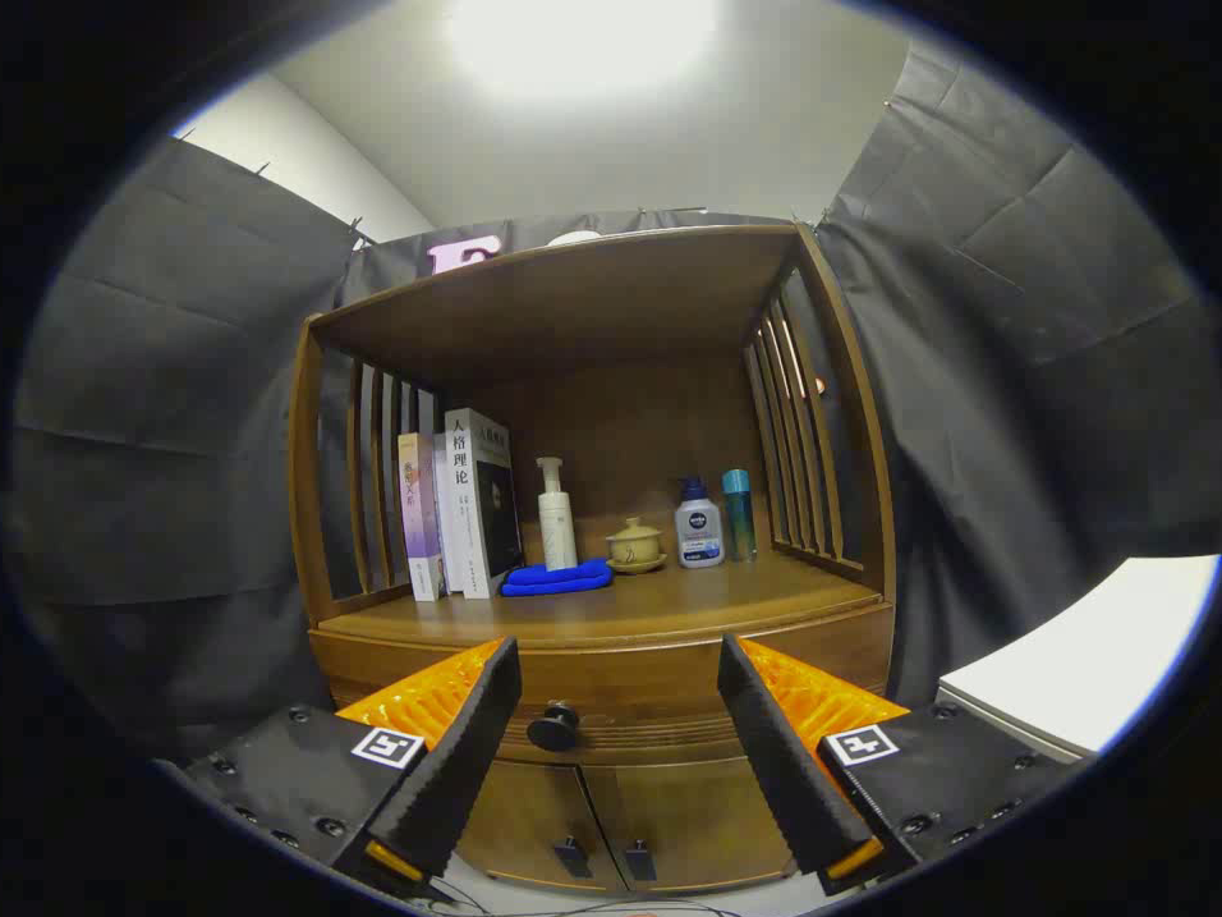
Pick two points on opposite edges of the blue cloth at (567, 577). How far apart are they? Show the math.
True span ≈ 13.3 cm
Opposite edges: (503, 584), (611, 573)
Span in the image = √((611 - 503)² + (584 - 573)²) = 109 px
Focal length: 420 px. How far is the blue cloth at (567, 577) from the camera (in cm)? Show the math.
Depth = focal length · true span / span in the image = 420 · 13.3 / 109 = 51.2 cm
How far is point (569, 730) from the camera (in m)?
0.24
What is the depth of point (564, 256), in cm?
33.5
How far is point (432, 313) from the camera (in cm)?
39.8
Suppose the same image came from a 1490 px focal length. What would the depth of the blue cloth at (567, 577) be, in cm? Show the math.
Depth = focal length · true span / span in the image = 1490 · 13.3 / 109 = 181.8 cm
